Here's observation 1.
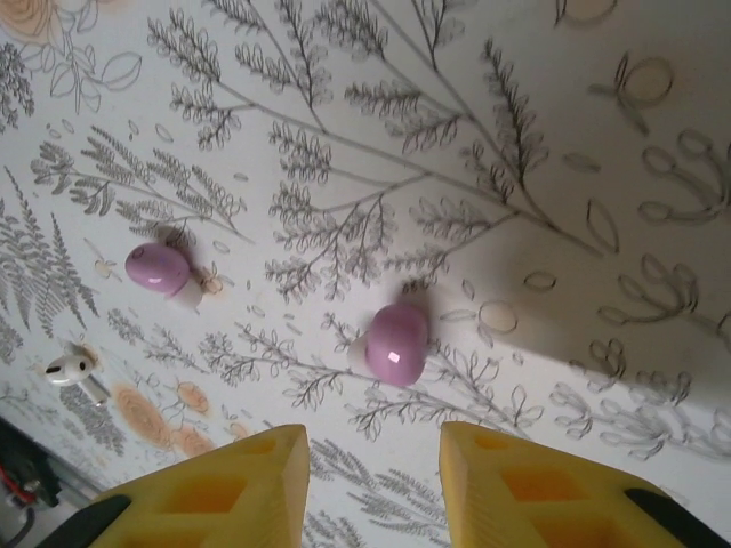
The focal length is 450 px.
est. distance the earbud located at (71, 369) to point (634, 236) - 25 cm
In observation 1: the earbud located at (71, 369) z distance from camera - 22 cm
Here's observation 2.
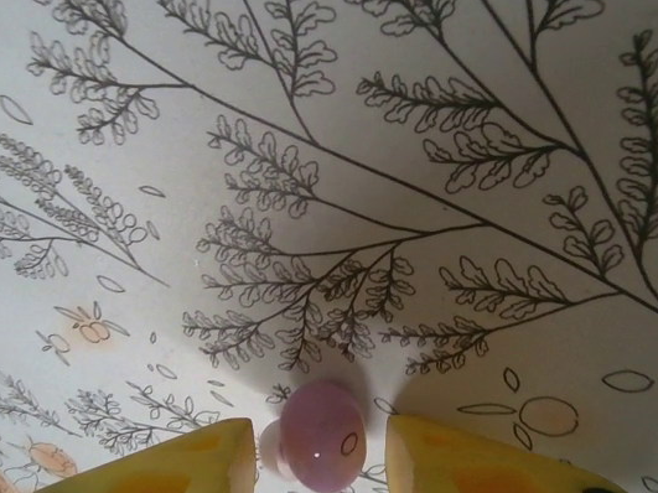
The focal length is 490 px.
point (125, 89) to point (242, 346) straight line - 5 cm
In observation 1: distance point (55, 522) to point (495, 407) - 48 cm
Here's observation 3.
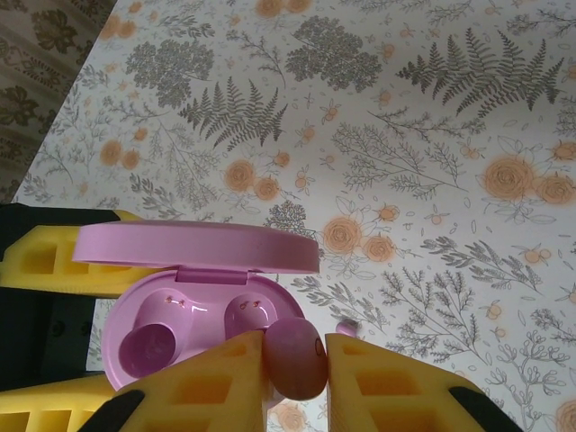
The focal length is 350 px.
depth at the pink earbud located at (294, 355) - 8 cm
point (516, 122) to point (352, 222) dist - 19 cm
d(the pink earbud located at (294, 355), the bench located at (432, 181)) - 33 cm
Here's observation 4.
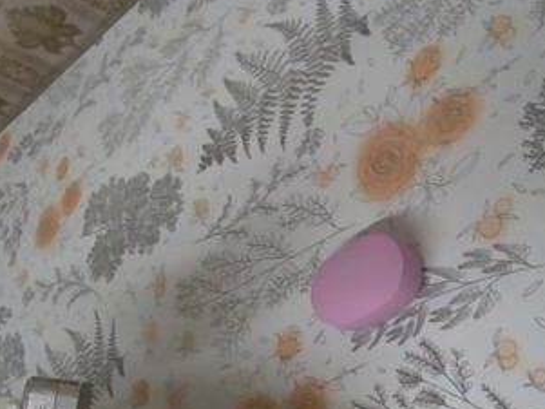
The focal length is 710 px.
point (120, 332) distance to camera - 53 cm
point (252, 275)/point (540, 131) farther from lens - Point (252, 275)
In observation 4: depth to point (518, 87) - 35 cm
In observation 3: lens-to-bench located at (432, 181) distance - 36 cm
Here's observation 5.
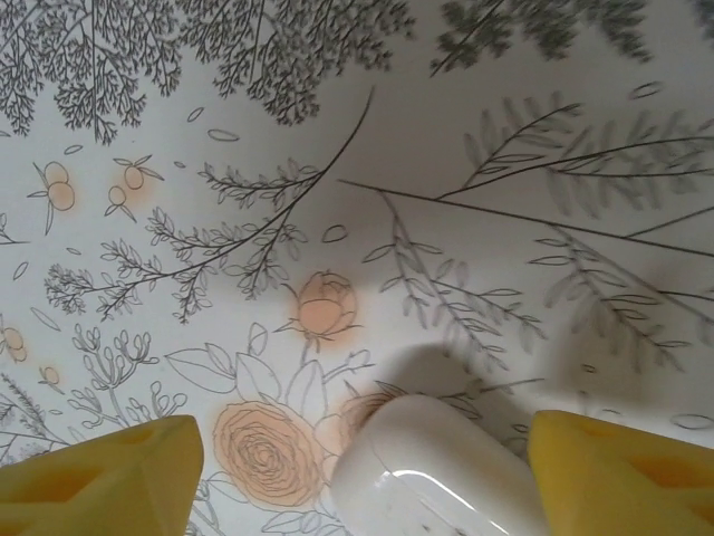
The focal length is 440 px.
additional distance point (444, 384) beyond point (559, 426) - 3 cm
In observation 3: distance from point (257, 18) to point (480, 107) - 31 cm
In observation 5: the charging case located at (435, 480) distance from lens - 10 cm
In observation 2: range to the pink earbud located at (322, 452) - 8 cm
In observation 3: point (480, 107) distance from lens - 36 cm
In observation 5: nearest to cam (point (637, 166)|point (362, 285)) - Point (637, 166)
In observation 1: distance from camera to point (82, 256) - 18 cm
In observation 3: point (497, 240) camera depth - 33 cm
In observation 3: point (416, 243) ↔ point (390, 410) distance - 32 cm
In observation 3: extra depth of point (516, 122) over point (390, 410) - 29 cm
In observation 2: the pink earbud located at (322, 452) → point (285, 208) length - 4 cm
